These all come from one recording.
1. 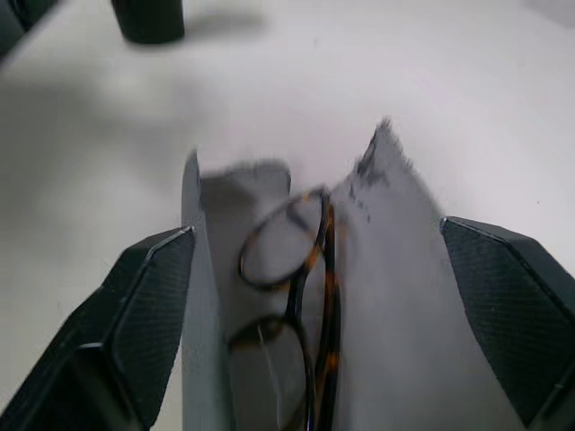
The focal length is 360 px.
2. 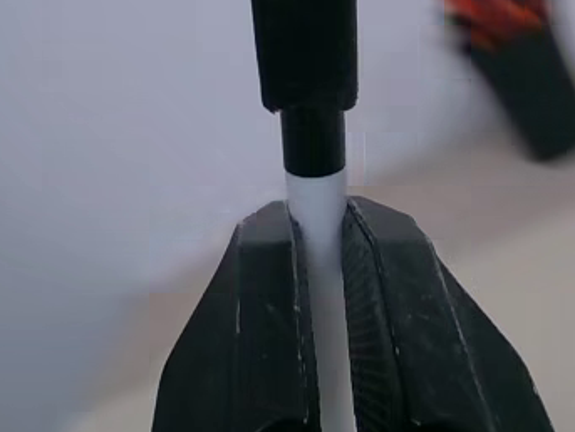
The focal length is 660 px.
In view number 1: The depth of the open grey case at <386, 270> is 16.4 centimeters.
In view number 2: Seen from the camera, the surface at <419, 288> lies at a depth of 7.4 centimeters.
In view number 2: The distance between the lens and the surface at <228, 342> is 6.8 centimeters.
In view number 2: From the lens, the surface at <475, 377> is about 6.5 centimeters away.
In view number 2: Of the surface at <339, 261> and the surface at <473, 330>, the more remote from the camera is the surface at <339, 261>.
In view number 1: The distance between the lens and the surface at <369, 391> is 12.6 centimeters.
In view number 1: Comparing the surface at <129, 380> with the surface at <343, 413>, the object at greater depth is the surface at <343, 413>.
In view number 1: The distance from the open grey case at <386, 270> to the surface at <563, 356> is 10.5 centimeters.
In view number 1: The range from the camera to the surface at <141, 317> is 6.5 centimeters.
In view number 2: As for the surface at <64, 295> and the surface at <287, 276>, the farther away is the surface at <64, 295>.
